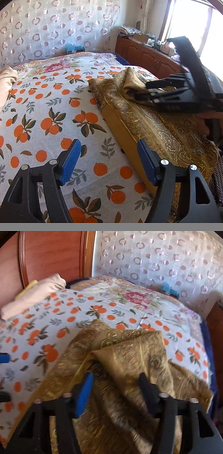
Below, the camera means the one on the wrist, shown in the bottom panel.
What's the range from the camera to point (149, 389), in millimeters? 78 mm.
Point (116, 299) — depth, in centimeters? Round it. 81 cm.
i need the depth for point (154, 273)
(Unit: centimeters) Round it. 137 cm.
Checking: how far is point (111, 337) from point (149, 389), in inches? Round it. 3 in.
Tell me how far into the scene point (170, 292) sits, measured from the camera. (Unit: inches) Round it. 53 in.
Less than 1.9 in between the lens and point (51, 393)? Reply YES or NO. NO.
